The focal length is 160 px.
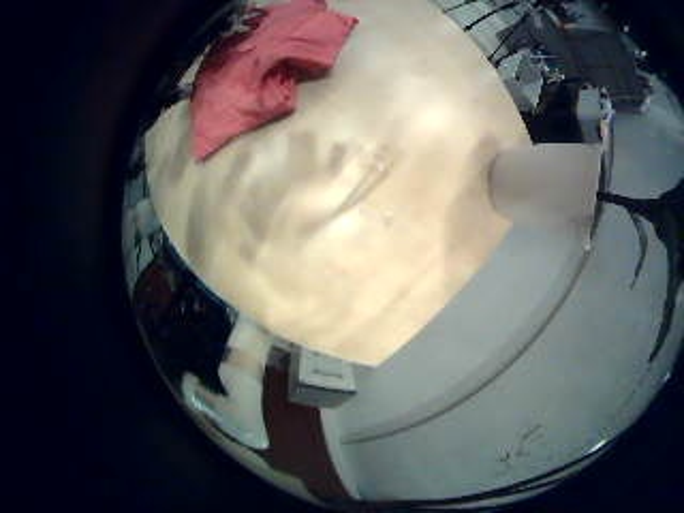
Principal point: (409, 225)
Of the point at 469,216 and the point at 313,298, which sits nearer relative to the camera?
the point at 313,298

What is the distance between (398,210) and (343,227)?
94 mm

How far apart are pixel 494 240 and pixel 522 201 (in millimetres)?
150

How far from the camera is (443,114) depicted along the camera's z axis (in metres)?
0.24

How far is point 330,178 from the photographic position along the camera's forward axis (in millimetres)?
211

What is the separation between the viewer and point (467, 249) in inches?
13.69

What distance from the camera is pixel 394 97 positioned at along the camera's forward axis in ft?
0.68

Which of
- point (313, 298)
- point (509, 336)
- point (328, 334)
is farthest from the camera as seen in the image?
point (509, 336)

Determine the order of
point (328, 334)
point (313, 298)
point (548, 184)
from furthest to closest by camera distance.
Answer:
1. point (328, 334)
2. point (313, 298)
3. point (548, 184)

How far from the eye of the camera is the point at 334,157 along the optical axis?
0.672 feet

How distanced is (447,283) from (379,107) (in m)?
0.37

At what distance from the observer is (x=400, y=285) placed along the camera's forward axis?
310mm

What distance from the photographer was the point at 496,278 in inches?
28.40

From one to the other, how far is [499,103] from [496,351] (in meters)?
0.87

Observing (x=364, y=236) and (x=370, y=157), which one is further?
(x=364, y=236)

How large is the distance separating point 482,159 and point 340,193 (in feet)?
0.89

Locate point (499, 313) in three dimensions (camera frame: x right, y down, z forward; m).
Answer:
(0.404, 0.399, 0.620)

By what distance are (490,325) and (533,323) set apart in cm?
19.3

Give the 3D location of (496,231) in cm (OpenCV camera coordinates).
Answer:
(21.5, 1.5, 37.2)

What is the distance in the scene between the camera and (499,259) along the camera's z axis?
77.2 cm

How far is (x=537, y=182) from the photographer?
0.702 ft

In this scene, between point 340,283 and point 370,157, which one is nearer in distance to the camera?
point 370,157

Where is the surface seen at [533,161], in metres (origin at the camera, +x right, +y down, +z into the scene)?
(0.213, -0.112, 0.223)
